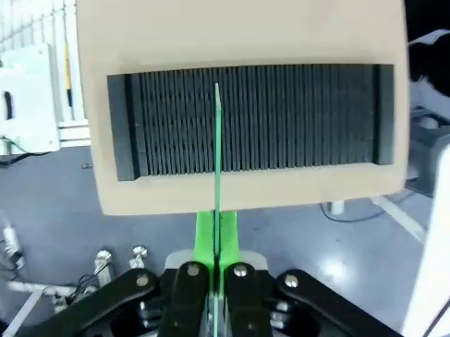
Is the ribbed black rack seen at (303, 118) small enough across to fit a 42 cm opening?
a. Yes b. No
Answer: a
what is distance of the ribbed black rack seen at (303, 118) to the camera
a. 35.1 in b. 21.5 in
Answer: b
